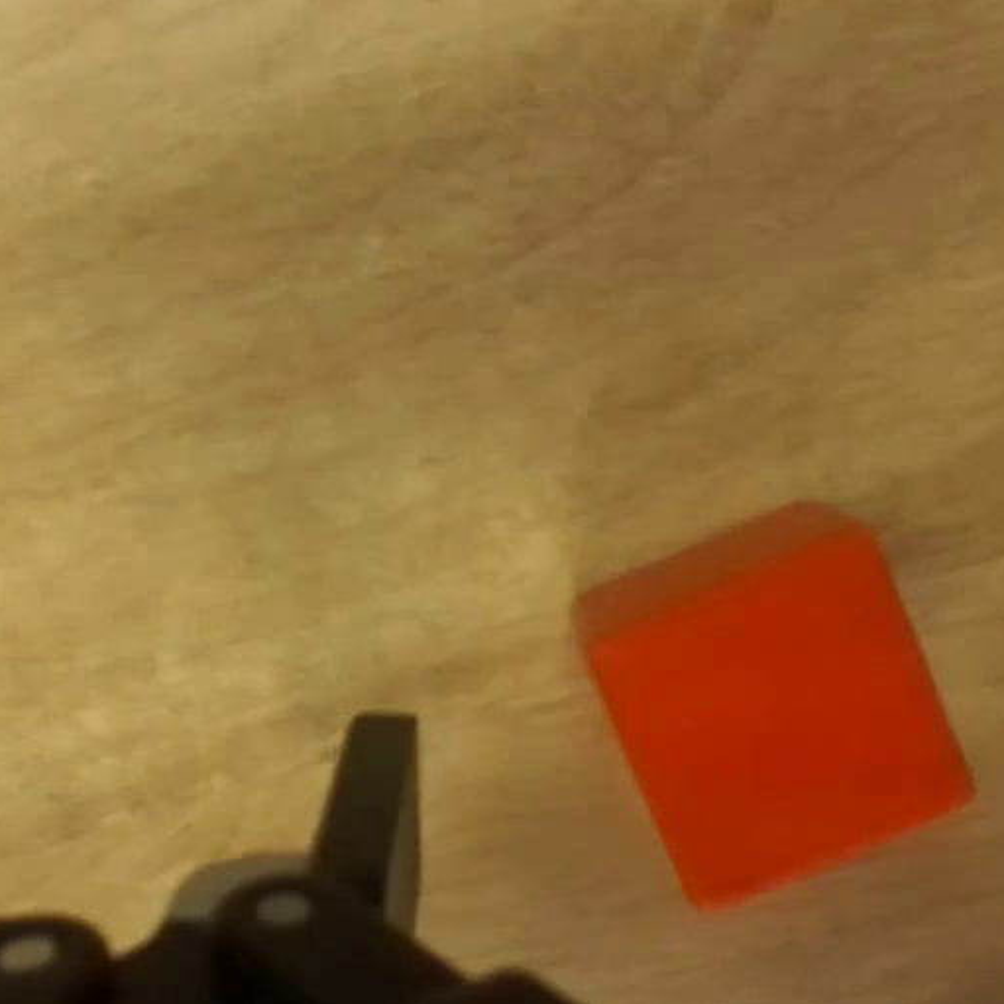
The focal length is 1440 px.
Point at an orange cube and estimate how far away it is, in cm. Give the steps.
Position in the image: (782, 727)
Edge pixels: (627, 761), (918, 641)
Size in pixels = √((918 − 627)² + (761 − 641)²) = 315 px
True size ≈ 3.2 cm
Depth = focal length × true size / size in pixels = 1440 × 3.2 / 315 = 14.6 cm
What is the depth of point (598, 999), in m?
0.18
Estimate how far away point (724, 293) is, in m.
0.17
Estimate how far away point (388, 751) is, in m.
0.14
